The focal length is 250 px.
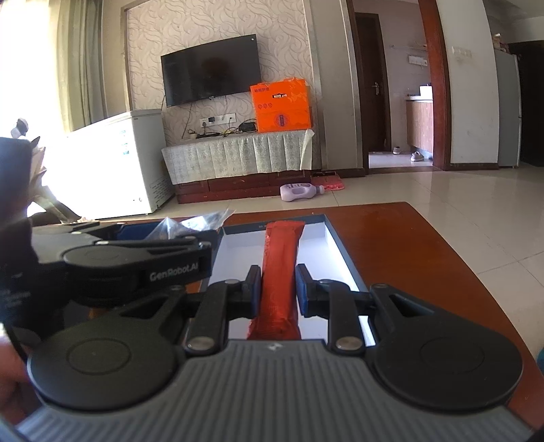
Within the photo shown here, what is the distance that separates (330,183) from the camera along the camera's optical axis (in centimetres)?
199.4

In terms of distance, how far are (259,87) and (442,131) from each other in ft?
6.084

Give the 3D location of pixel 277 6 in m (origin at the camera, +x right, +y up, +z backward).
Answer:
(0.002, 1.812, -1.735)

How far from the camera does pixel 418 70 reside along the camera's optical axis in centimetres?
282.3

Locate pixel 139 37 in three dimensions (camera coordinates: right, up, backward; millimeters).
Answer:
(-1429, 1767, -1859)

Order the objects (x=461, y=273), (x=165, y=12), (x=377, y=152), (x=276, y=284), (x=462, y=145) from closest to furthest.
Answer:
(x=276, y=284) → (x=461, y=273) → (x=165, y=12) → (x=462, y=145) → (x=377, y=152)

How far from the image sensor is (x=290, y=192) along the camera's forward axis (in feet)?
5.905

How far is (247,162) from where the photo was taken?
74.02 inches

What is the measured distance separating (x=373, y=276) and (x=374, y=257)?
0.045m

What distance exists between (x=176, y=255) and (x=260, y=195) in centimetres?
187.9

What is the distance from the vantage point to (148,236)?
0.206 metres

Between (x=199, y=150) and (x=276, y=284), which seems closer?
(x=276, y=284)

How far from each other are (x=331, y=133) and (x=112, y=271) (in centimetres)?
220.4

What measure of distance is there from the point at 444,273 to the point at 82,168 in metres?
2.491

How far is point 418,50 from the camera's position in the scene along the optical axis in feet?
8.838

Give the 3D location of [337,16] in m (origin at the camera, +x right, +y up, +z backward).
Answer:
(0.524, 1.695, -1.703)

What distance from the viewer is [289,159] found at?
6.050 ft

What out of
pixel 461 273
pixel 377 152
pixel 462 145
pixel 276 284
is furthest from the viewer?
pixel 377 152

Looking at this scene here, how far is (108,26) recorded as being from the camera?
1.753 meters

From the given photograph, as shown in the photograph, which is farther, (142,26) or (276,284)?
(142,26)

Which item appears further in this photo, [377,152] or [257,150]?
[377,152]

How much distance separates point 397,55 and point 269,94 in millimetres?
2464

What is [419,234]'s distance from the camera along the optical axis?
381 mm
